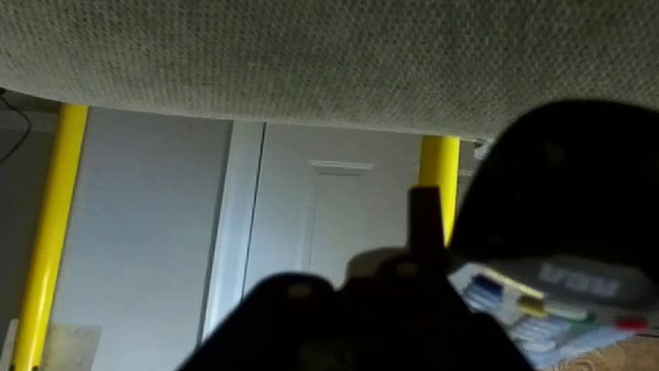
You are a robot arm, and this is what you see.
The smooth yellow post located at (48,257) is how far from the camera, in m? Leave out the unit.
1.68
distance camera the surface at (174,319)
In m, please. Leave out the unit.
2.11
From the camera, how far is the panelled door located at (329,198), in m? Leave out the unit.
2.10
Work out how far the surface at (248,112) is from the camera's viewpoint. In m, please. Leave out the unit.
0.31
